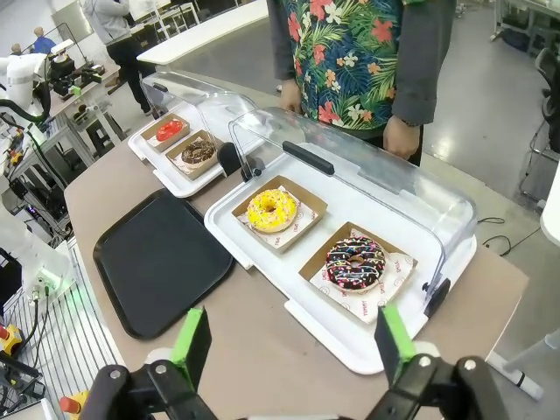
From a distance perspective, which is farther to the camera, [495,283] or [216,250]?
[216,250]

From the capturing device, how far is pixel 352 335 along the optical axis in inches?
16.36

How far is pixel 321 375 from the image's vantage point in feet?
1.353

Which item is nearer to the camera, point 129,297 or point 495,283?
point 495,283

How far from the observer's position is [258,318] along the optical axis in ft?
1.651

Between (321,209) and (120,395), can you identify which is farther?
(321,209)

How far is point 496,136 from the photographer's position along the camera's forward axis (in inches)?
63.44

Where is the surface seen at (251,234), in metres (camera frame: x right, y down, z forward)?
(-0.043, 0.025, 0.575)

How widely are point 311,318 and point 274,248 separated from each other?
0.136m

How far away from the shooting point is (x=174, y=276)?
58.7 centimetres

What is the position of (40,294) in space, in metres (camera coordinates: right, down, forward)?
(-0.726, 0.230, 0.783)

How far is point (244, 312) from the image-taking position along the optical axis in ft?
1.702

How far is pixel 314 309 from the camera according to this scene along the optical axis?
1.523ft

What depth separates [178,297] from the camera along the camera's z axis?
1.809 ft

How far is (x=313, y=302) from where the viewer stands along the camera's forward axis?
1.543ft

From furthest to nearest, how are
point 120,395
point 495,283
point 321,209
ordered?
1. point 321,209
2. point 495,283
3. point 120,395

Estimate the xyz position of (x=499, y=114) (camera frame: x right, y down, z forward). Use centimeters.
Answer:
(151.7, -71.7, 170.3)

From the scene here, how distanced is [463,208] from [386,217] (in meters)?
0.205

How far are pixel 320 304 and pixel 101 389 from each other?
16.21 inches

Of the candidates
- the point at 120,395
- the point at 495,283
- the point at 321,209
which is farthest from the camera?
the point at 321,209

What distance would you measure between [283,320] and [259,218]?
180 millimetres

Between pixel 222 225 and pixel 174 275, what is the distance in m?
0.135

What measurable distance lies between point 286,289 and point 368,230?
0.544ft
